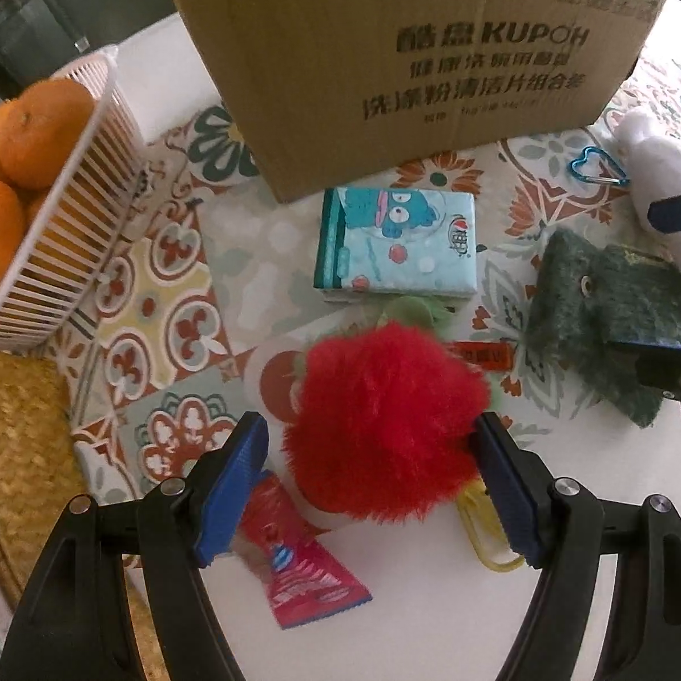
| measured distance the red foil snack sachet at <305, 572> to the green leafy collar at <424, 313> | 123 millimetres |
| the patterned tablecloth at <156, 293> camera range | 180 millimetres |
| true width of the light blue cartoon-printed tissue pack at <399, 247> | 69 millimetres |
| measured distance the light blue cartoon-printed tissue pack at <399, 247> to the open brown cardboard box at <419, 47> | 86 millimetres |
